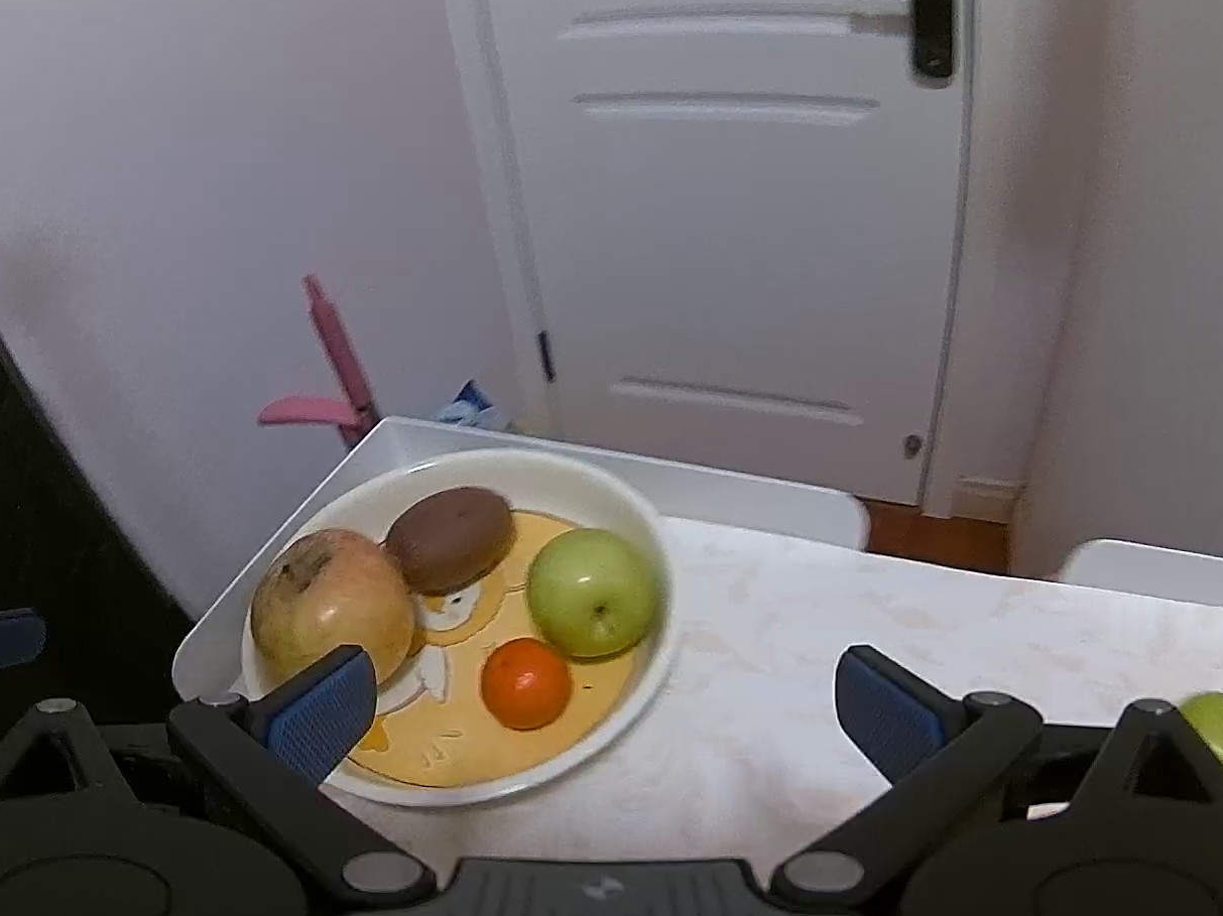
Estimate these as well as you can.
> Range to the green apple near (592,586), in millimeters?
It's roughly 297 mm from the lens.
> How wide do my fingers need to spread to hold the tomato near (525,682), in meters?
Looks like 0.036 m.
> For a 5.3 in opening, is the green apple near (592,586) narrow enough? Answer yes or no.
yes
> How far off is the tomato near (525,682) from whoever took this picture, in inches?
Roughly 11.1 in from the viewpoint.
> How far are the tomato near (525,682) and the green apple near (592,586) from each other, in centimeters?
Just about 4.6 cm.
